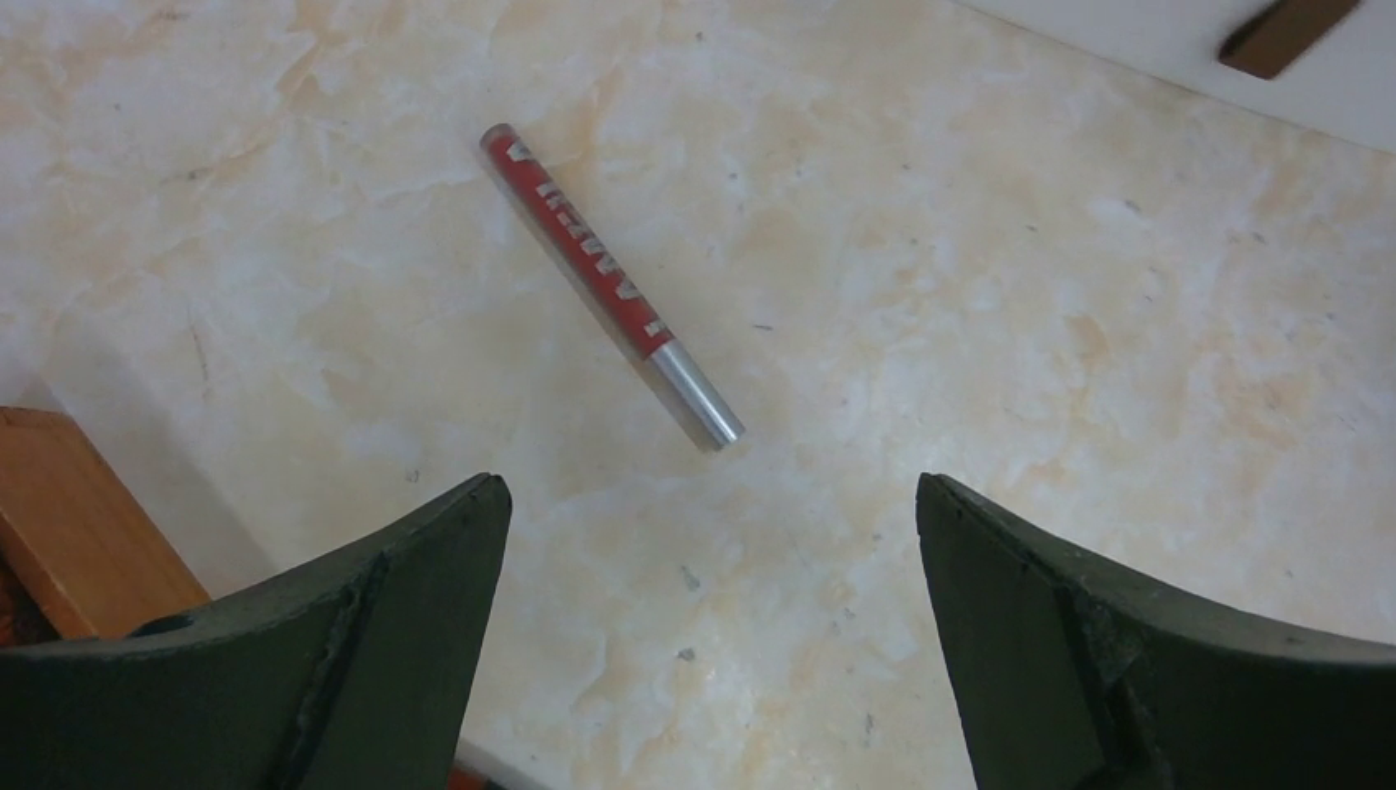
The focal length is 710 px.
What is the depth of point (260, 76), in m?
0.241
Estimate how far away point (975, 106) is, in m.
0.273
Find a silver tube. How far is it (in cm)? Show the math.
Location: (680, 371)
Edges: (662, 348), (734, 440)
Size in pixels = sqrt((734 - 662)^2 + (440 - 348)^2) = 117 px
True size ≈ 4.0 cm
Depth = focal length * true size / size in pixels = 710 * 4.0 / 117 = 24.3 cm
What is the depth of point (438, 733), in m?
0.111
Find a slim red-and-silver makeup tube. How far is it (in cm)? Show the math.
Location: (525, 176)
Edges: (488, 130), (731, 442)
Size in pixels = sqrt((731 - 488)^2 + (442 - 130)^2) = 395 px
True size ≈ 13.3 cm
Depth = focal length * true size / size in pixels = 710 * 13.3 / 395 = 23.9 cm
